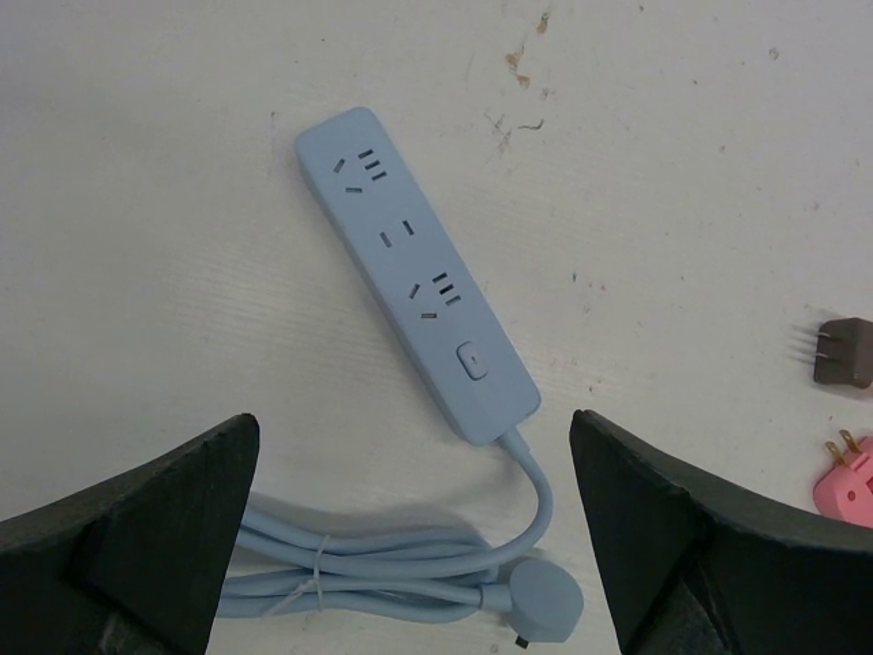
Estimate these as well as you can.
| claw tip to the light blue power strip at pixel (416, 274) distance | 12 cm |
